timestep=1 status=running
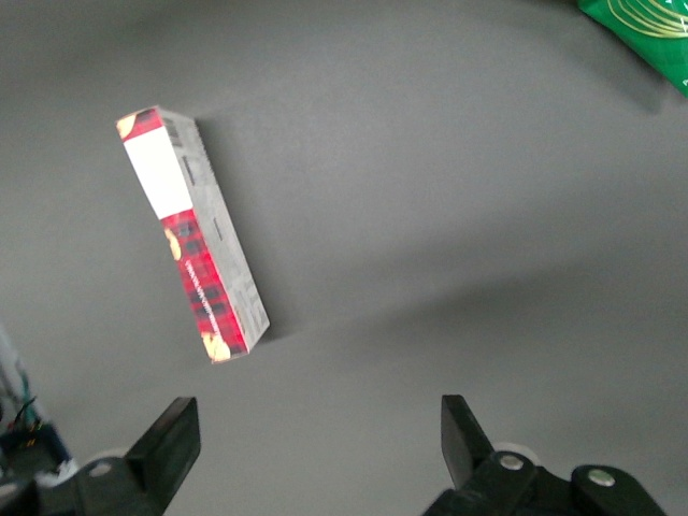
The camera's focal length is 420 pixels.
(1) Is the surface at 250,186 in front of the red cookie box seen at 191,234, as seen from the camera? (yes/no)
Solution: no
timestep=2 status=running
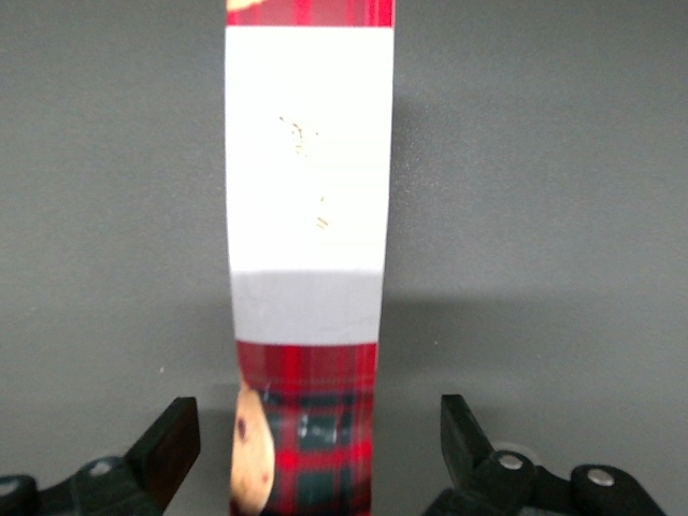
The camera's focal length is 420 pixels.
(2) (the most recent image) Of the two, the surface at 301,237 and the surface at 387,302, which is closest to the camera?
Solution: the surface at 301,237
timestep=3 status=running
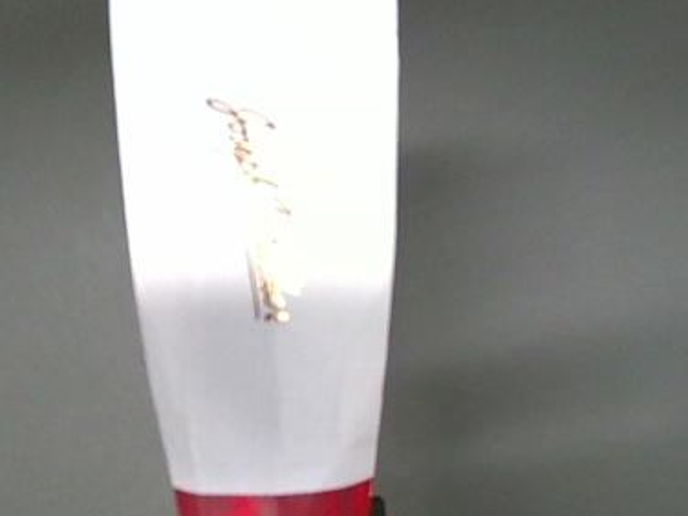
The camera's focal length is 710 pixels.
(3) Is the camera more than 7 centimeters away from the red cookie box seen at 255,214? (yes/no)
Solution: yes
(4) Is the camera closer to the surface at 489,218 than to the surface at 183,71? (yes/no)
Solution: no
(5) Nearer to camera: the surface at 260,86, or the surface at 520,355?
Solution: the surface at 260,86
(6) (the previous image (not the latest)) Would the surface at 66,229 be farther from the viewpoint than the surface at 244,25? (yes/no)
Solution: yes
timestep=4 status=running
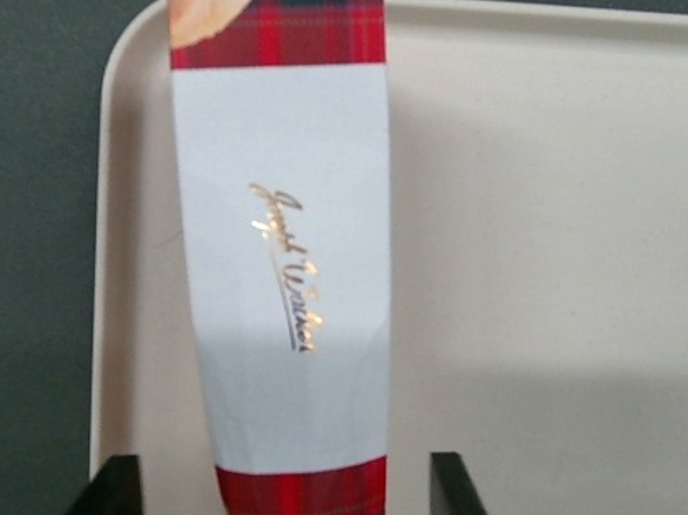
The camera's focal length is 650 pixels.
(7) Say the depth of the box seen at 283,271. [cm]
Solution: 11.1 centimeters
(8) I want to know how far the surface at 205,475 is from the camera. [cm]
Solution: 20.4 centimeters
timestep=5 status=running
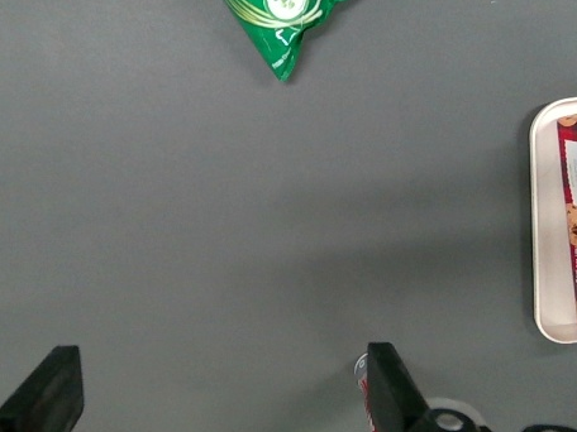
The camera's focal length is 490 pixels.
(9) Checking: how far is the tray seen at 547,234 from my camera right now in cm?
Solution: 53.4 centimeters
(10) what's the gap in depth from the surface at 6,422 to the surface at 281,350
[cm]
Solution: 45.3 centimeters
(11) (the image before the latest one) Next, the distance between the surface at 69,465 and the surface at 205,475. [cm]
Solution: 4.5 centimeters
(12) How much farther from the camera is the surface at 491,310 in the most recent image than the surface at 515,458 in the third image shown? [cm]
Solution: 28.8 centimeters
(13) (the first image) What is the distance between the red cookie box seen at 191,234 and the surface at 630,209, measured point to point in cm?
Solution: 42.2 centimeters
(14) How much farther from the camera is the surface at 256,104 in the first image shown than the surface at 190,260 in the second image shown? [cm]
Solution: 23.8 centimeters
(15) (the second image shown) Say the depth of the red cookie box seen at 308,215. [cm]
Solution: 9.9 centimeters
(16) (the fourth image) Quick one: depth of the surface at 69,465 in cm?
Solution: 20.5 centimeters
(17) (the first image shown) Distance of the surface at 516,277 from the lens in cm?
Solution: 43.6 centimeters
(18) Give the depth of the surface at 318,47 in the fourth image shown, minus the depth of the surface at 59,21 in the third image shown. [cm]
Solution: -17.3 centimeters
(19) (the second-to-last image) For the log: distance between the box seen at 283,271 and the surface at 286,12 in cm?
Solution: 4.5 centimeters
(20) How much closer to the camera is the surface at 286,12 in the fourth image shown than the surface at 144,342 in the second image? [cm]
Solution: 7.5 centimeters
